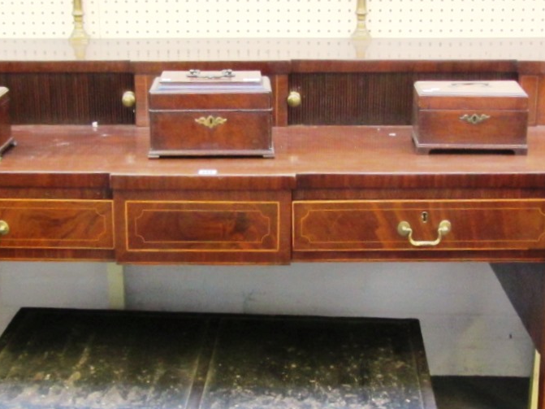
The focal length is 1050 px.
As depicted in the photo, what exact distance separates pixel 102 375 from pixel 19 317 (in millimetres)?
447

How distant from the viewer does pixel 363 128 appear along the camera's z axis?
2831 mm

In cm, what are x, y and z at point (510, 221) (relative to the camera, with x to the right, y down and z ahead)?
(53, 4, 237)

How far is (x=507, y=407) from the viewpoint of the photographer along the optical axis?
349cm

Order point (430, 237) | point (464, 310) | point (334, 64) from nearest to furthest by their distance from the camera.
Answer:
point (430, 237) → point (334, 64) → point (464, 310)

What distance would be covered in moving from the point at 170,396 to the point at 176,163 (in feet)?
1.83

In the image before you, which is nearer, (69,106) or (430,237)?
(430,237)

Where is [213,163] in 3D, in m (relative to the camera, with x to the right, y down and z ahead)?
(-0.14, -0.10, 2.44)

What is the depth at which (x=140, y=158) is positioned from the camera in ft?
8.14

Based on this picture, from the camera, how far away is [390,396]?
2530 millimetres

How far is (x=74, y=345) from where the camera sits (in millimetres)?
2758

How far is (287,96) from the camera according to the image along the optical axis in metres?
2.84

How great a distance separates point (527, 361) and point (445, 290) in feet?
1.29

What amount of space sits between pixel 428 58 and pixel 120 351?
44.4 inches

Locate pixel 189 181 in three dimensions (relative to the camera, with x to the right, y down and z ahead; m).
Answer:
(-0.18, -0.05, 2.33)

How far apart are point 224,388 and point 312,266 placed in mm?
1007

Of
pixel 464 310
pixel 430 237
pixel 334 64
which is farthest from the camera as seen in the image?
pixel 464 310

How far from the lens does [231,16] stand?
3241mm

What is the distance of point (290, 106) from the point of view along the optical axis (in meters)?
2.86

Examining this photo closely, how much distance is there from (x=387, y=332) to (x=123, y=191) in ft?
3.03

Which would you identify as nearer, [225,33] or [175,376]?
[175,376]

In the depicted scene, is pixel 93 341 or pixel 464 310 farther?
pixel 464 310

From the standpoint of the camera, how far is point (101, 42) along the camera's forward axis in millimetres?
3150
